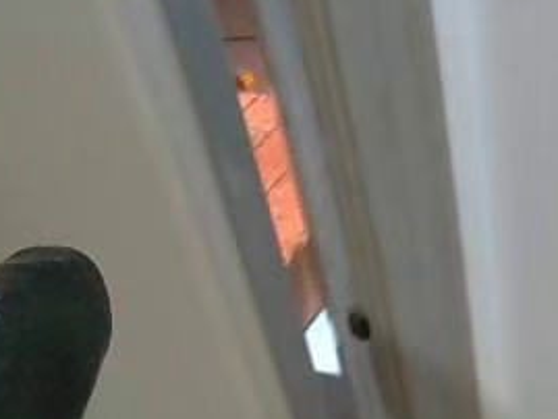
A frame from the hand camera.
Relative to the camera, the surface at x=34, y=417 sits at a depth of 7.6 cm.
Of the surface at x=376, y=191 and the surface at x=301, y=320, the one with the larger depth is the surface at x=301, y=320.
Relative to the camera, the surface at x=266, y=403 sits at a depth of 25.7 cm.
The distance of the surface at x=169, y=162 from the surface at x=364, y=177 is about 4.8 cm.
